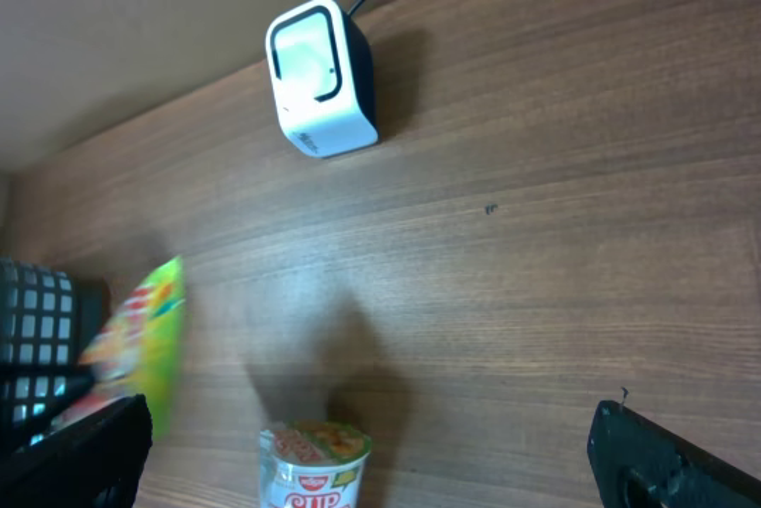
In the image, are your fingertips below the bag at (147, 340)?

yes

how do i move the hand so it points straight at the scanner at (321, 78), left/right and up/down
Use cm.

left: 4.6 / up: 4.3

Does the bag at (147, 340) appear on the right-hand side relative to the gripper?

no

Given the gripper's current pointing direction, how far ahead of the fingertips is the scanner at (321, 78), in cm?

37.6

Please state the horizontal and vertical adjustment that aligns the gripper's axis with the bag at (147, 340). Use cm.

left: 16.8 / down: 13.1

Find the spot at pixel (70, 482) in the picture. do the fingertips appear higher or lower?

higher

